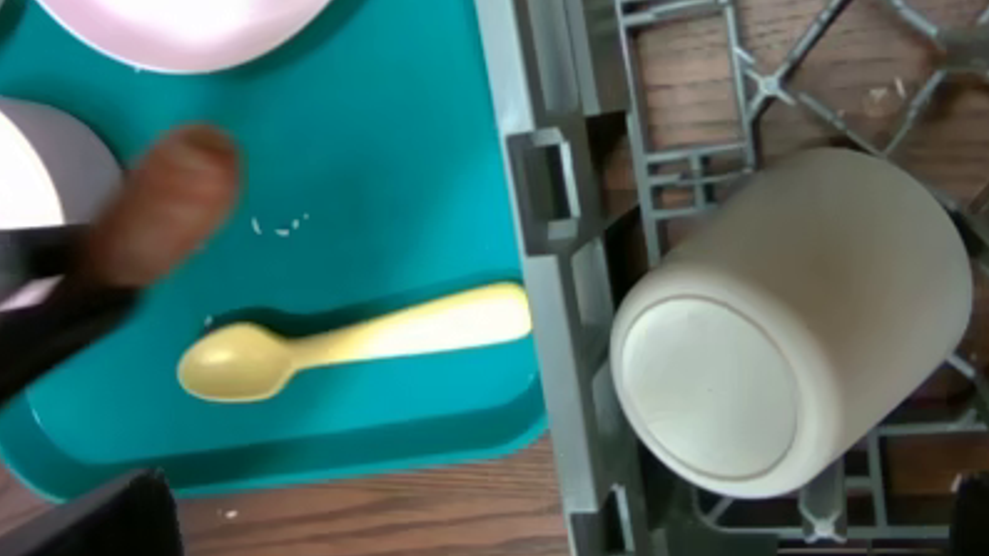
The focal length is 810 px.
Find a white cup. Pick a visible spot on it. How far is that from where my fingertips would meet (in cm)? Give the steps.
Where the fingertips would meet: pixel (558, 512), depth ≈ 9.5 cm
White cup: pixel (793, 320), depth ≈ 16.3 cm
Forward = object depth - fingertip depth = 16.3 - 9.5 = 6.8 cm
Right of the fingertips ≈ 4.7 cm
Down from the fingertips ≈ -1.4 cm
Straight-line distance = √(forward² + right² + down²) = √(6.8² + 4.7² + (-1.4)²) = 8.4 cm
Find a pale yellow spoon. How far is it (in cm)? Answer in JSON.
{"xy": [245, 360], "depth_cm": 33.1}
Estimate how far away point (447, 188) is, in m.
0.30
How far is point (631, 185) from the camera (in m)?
0.27
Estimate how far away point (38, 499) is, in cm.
40.5
